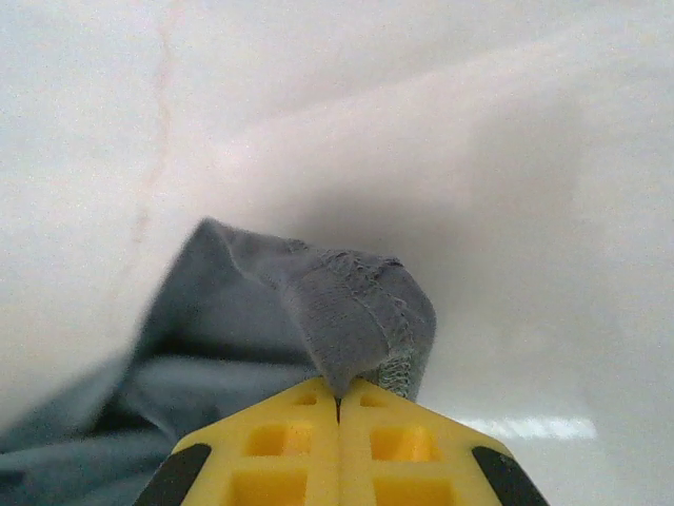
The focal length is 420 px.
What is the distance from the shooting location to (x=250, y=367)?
15.9 cm

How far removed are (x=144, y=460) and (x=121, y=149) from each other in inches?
5.58

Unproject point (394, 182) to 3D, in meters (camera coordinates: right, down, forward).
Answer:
(0.019, -0.022, 0.133)

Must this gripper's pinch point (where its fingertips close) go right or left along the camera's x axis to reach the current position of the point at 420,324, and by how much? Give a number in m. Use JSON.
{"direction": "right", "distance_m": 0.022}

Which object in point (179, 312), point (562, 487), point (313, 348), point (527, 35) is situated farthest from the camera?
point (179, 312)

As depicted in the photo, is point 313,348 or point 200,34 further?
point 200,34

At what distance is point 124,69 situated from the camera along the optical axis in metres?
0.163

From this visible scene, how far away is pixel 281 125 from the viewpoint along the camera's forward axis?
143mm

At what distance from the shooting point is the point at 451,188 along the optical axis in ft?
0.415

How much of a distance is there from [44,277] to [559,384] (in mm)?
238

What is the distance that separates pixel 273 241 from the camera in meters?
0.148

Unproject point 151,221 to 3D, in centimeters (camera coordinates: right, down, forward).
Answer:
(-7.9, -1.3, 17.6)

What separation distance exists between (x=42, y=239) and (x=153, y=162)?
0.088m

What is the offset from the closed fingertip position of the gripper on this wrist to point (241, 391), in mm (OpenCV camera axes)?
(-37, 19, 63)

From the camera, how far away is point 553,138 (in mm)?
113

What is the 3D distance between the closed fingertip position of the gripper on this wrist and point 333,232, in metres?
0.065

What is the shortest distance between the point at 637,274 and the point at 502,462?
0.083m

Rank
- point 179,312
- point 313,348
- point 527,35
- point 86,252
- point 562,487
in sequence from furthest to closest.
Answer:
point 86,252 > point 179,312 > point 562,487 > point 527,35 > point 313,348

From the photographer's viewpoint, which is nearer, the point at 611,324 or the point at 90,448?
the point at 611,324

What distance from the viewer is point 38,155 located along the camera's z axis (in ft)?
0.635

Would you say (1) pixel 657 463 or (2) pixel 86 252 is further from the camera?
(2) pixel 86 252

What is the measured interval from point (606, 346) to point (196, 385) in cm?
14.7

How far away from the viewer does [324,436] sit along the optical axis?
67mm

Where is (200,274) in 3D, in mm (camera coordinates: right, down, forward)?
(-54, 9, 165)

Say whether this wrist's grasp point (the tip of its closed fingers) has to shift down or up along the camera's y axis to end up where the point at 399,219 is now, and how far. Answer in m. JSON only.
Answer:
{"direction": "up", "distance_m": 0.044}

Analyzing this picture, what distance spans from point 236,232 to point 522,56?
0.108m

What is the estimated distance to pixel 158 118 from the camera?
162mm
